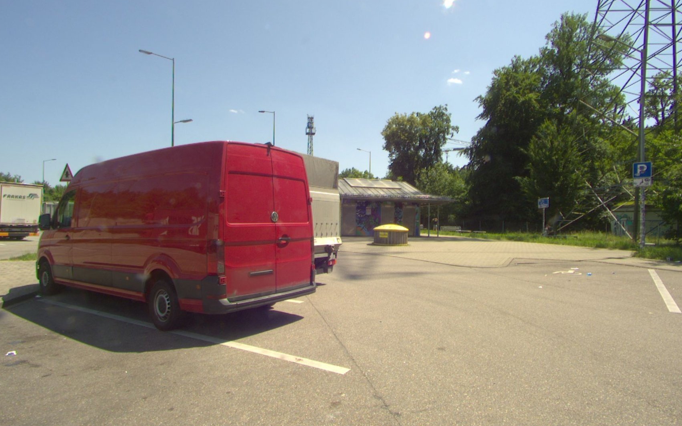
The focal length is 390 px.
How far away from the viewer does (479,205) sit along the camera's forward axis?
56.8m

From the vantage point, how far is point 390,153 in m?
68.5

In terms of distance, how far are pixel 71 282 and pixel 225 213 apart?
14.6 feet

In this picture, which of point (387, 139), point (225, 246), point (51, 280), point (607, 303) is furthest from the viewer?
point (387, 139)

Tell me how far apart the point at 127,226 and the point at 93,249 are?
1.22 metres

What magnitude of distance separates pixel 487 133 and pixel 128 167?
52114 millimetres

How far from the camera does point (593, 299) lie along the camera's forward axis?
24.5 ft

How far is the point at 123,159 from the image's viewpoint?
21.4 ft

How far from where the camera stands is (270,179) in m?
5.50

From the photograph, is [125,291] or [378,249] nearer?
[125,291]

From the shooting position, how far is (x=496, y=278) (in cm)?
1027

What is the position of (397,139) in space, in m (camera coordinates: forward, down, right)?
(61.97, -11.13, 8.88)

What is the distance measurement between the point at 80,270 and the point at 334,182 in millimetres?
5412

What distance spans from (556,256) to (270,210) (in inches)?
587

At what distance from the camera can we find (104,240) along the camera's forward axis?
650cm

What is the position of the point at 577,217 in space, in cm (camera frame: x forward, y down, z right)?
(4795, 50, 2889)

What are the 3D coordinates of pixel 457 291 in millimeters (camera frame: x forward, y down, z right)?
(8426, 1618, 2512)

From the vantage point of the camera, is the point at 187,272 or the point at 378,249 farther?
the point at 378,249

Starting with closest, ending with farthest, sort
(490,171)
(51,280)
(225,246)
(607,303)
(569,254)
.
1. (225,246)
2. (607,303)
3. (51,280)
4. (569,254)
5. (490,171)

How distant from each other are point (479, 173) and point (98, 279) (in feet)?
164

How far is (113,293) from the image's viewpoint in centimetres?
632

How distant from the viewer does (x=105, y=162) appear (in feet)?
22.6
